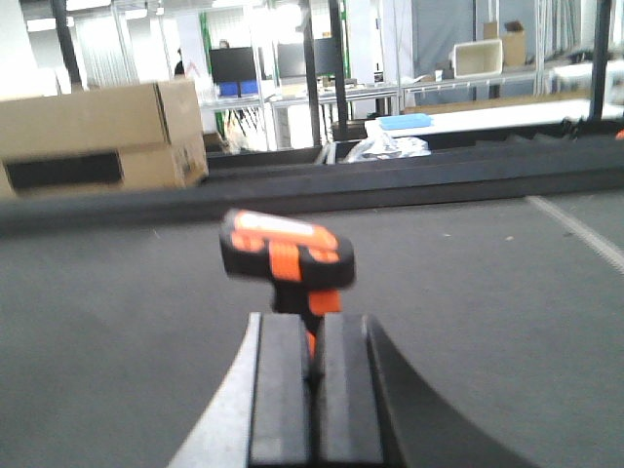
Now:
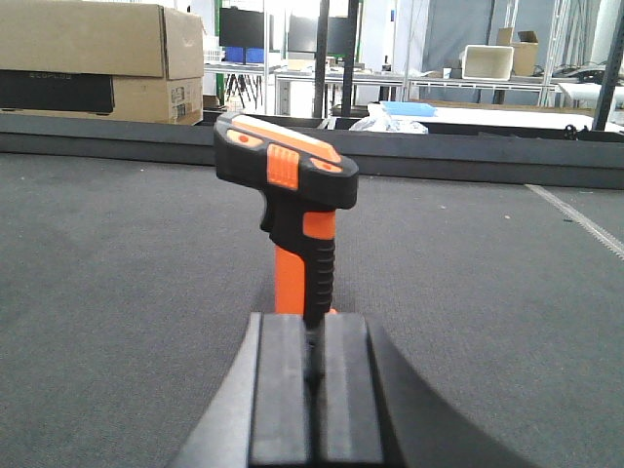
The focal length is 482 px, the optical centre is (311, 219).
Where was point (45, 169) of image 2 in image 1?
[67, 247]
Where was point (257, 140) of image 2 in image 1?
[259, 243]
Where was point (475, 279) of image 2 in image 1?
[482, 313]
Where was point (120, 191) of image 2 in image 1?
[139, 262]
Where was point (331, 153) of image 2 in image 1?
[327, 239]
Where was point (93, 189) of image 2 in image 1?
[114, 264]
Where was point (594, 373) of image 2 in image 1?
[600, 403]
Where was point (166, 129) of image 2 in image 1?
[174, 193]
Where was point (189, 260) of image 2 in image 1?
[212, 330]
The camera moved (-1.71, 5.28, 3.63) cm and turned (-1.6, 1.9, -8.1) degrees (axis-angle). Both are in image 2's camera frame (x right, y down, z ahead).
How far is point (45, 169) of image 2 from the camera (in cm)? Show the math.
In image 1: (67, 247)
Lens distortion: small
Without the rotation = (67, 247) rotated by (1.6, -1.9, 8.1) degrees = (46, 198)
Shift in y = 198 - 169 = 29 px
Pixels from centre = 198 - 219 = -21 px
Depth = (focal length * move down - pixels from centre * move ahead) / shift = (482 * 5.28 - (-21) * 3.63) / 29 = (2544.96 - (-76.23)) / 29 = 2621.19 / 29 = 90.4 cm
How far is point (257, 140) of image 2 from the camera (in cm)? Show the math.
In image 1: (259, 243)
Lens distortion: small
Without the rotation = (259, 243) rotated by (1.6, -1.9, 8.1) degrees = (241, 221)
Shift in y = 221 - 140 = 81 px
Pixels from centre = 221 - 219 = 2 px
Depth = (focal length * move down - pixels from centre * move ahead) / shift = (482 * 5.28 - 2 * 3.63) / 81 = (2544.96 - 7.26) / 81 = 2537.7 / 81 = 31.3 cm
